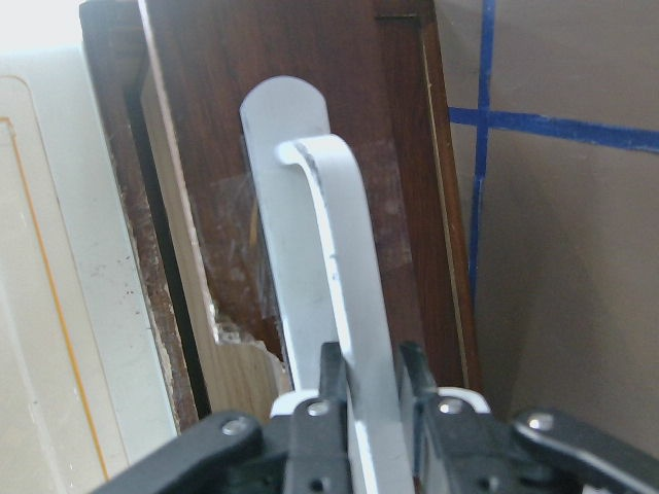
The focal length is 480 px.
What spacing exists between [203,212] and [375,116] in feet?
0.236

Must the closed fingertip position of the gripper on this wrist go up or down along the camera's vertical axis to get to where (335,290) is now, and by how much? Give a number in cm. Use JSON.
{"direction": "up", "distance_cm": 2.6}

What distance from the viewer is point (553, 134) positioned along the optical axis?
247 mm

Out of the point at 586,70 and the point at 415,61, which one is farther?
the point at 415,61

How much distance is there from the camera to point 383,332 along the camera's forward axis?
0.142m

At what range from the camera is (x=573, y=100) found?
0.233 metres

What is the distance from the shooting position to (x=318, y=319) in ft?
0.530

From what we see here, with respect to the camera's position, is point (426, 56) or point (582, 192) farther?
point (426, 56)

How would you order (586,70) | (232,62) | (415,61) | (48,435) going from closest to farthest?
(232,62)
(586,70)
(48,435)
(415,61)

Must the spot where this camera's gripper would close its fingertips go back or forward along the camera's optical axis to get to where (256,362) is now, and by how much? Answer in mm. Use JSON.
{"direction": "forward", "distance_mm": 101}

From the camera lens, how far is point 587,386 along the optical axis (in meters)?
0.266

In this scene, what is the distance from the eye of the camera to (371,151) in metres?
0.178

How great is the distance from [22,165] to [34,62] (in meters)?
0.049

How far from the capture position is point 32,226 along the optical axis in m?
0.233

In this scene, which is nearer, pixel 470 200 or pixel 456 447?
pixel 456 447

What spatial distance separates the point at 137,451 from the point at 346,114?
21.2cm

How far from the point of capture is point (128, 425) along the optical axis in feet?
0.844

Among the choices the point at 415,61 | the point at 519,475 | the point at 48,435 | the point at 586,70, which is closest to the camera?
the point at 519,475

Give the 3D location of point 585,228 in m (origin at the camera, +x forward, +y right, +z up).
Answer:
(0.244, 0.125, 0.008)

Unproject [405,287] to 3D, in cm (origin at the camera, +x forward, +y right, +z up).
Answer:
(19.0, 2.7, -1.7)

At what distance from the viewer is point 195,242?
0.153m

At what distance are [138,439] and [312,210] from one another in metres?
0.183

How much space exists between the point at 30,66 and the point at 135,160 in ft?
0.203

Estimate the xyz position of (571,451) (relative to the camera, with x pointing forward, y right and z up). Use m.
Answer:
(0.095, 0.046, -0.041)

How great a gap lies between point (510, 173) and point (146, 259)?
0.680 ft

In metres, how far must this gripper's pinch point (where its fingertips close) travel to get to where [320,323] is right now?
0.021

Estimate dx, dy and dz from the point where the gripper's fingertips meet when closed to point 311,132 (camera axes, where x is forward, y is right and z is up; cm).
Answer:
(0.1, -2.0, 7.6)
